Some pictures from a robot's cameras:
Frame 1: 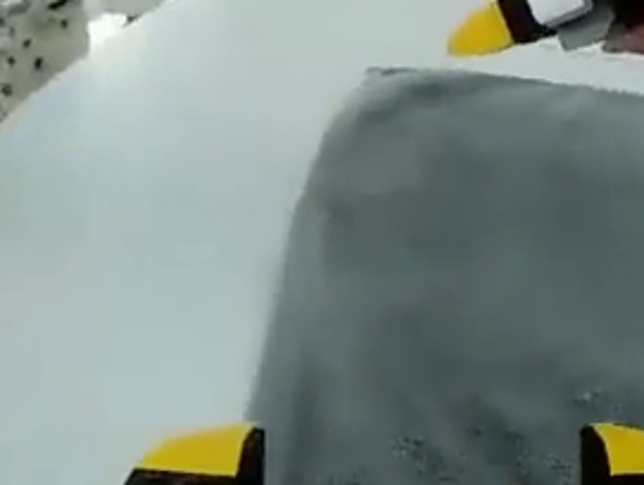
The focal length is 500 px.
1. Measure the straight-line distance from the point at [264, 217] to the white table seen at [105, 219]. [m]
0.090
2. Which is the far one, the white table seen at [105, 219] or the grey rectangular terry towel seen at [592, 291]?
white table
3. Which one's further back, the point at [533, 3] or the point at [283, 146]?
point at [283, 146]
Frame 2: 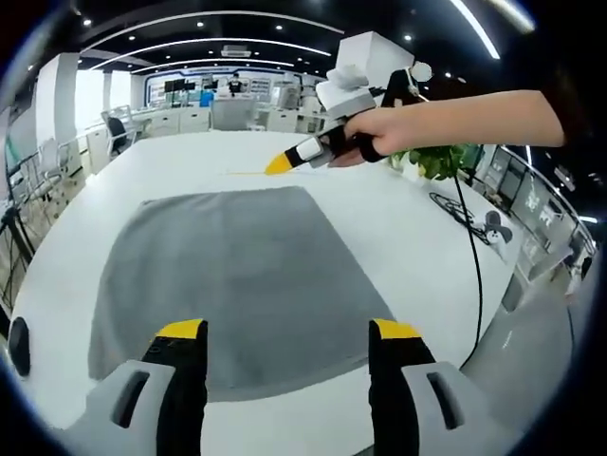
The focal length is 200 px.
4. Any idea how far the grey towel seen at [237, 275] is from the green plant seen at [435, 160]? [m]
0.739
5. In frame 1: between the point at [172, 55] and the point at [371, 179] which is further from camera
point at [172, 55]
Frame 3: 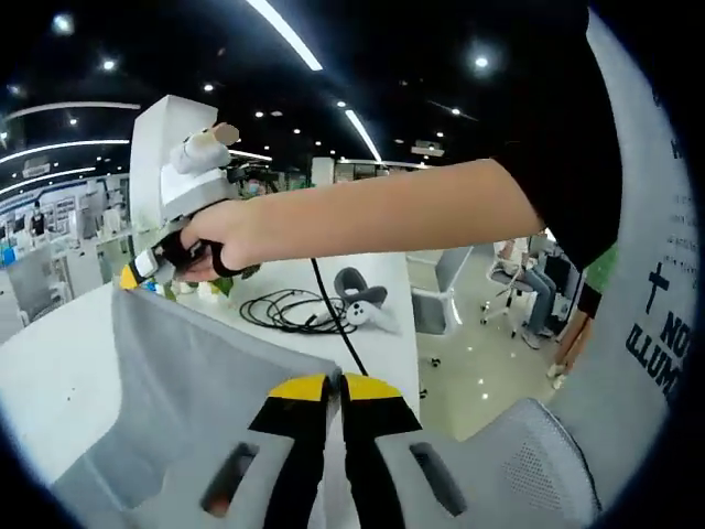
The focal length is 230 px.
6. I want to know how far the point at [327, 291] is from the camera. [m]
0.764
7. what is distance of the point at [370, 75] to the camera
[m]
2.503
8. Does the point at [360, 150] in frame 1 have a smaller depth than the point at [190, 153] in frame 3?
no
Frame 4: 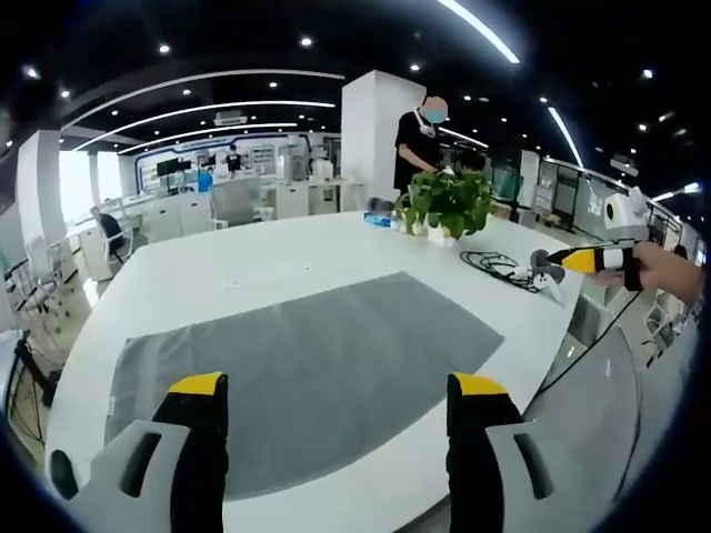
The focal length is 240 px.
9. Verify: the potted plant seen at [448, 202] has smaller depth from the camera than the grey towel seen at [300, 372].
no
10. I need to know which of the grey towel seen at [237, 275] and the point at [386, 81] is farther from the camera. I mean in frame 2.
point at [386, 81]
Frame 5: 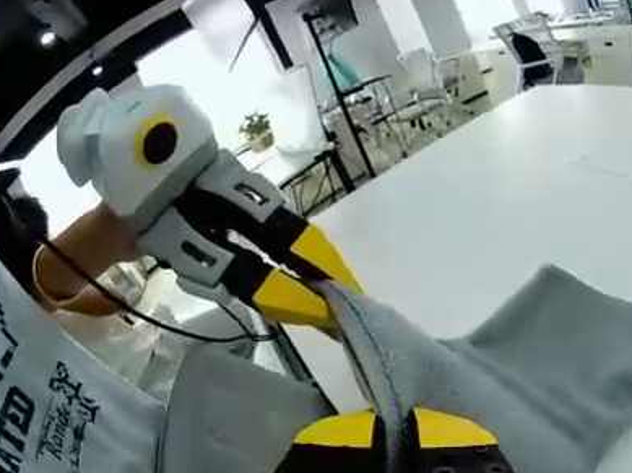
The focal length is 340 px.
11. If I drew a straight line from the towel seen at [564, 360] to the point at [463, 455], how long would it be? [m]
0.262
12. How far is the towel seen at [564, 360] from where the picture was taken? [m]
0.241
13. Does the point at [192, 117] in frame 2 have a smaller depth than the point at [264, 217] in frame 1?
no
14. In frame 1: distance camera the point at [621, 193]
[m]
0.254
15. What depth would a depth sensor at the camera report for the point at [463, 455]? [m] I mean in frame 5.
0.069
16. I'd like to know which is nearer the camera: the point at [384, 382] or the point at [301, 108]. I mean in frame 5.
point at [384, 382]
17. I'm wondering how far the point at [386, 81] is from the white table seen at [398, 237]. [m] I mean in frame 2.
3.568
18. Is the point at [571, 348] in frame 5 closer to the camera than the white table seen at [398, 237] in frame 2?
yes
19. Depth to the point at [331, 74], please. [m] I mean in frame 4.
3.007
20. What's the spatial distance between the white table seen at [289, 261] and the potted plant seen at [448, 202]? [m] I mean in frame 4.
0.558
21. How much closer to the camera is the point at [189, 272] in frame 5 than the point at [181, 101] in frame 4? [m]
2.736
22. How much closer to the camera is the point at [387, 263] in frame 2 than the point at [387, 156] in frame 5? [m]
3.128
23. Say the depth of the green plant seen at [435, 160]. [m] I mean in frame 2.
0.570
